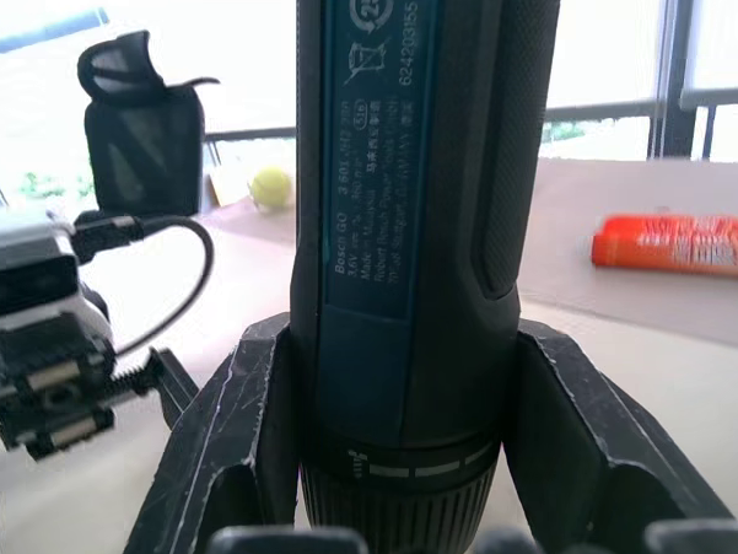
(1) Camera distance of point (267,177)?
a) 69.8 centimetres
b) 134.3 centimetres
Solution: a)
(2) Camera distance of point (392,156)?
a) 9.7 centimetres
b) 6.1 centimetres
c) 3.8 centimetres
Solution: b)
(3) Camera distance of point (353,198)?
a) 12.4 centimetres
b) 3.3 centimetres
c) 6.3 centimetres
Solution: c)
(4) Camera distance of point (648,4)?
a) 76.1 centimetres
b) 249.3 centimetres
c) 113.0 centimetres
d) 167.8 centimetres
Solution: a)
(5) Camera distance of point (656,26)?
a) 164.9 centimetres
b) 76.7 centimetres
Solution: b)
